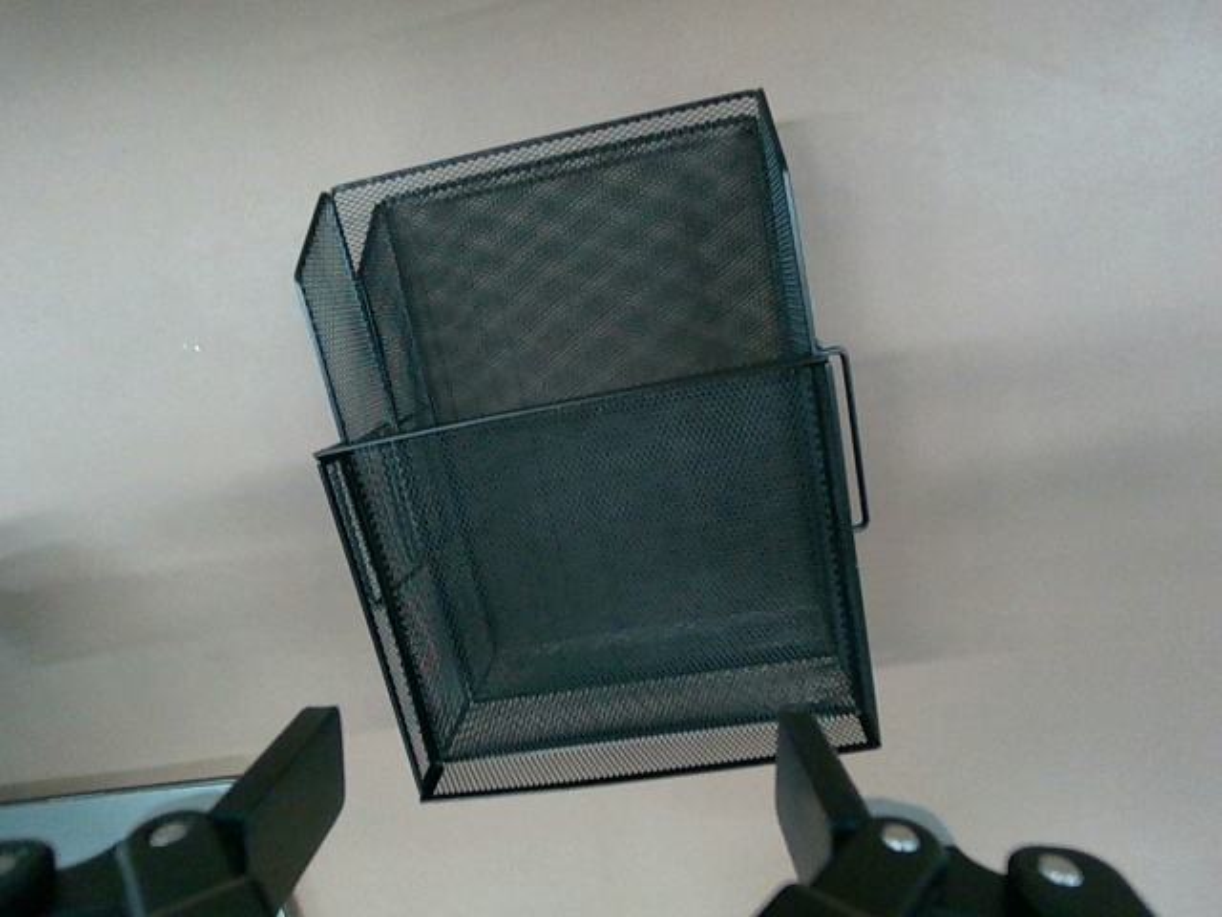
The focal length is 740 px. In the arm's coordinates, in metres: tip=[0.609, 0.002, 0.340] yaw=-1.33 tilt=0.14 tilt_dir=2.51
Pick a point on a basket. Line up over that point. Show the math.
Basket: at (587, 478)
Spot straight below the gripper: (647, 448)
Error right in the picture ≈ -0.041 m
Error up in the picture ≈ -0.022 m
Picture right, in the arm's axes = (cos(yaw), sin(yaw)) = (cos(-1.33), sin(-1.33)) = (0.238, -0.971)
Picture up, in the arm's axes = (-sin(yaw), cos(yaw)) = (0.971, 0.238)
Move = error right · picture right + error up · picture up = -0.041 · (0.238, -0.971) + (-0.022) · (0.971, 0.238) = (-0.031, 0.035) m
New position = tip + move = (0.609, 0.002) + (-0.031, 0.035) = (0.578, 0.037) m
Distance to move = √((-0.031)² + 0.035²) = 0.047 m
Already lined up (within 0.02 m)? 0.047 ≥ 0.02, so no
